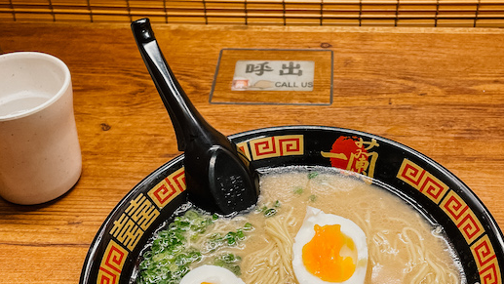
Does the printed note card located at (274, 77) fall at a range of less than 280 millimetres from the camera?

no

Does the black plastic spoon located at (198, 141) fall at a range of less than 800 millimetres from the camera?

yes

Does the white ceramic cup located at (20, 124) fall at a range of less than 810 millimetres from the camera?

yes

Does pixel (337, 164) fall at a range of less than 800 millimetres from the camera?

yes

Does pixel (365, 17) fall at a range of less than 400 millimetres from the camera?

no

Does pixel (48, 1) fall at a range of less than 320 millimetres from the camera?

no

